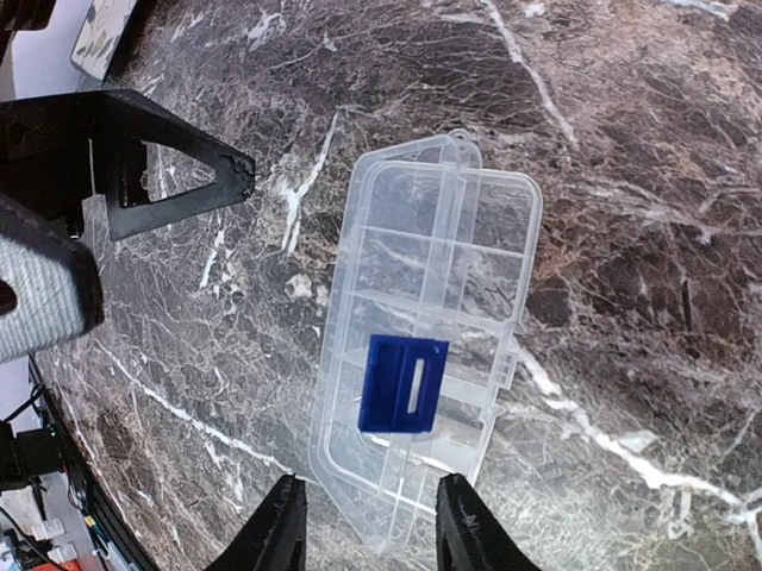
* **side offset from the fingertips to the blue latch:** right by 0.8 cm
* **forward distance from fingertips along the gripper's pointing direction to the blue latch:** 1.6 cm
* **the blue latch up/down offset (gripper frame):** up by 2.9 cm
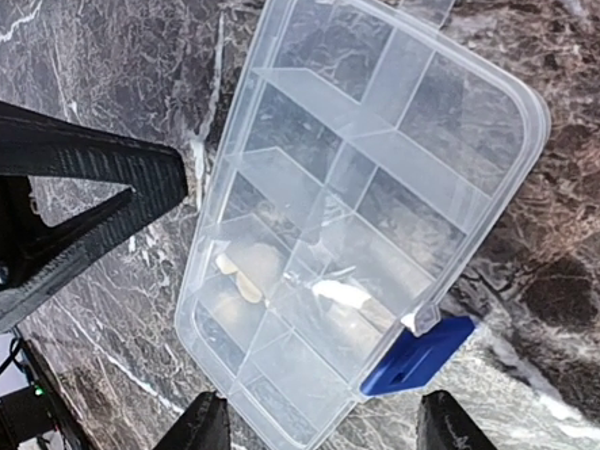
* **side offset from the fingertips to the blue latch:** right by 2.0 cm
* **forward distance from fingertips along the gripper's pointing direction to the blue latch:** 0.8 cm
* **the blue latch up/down offset (gripper frame):** up by 0.9 cm
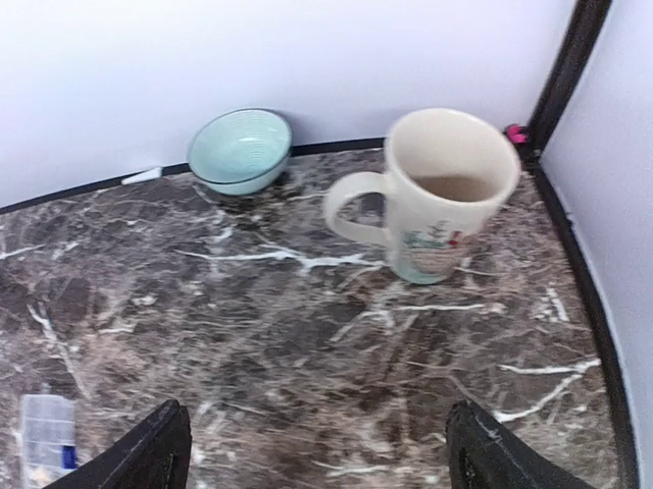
* **side offset from the fingertips to the mug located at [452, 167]:** right by 11.0 cm
* **forward distance from fingertips along the gripper's pointing direction to the mug:** 20.7 cm
* **the mug up/down offset (gripper frame):** up by 2.9 cm
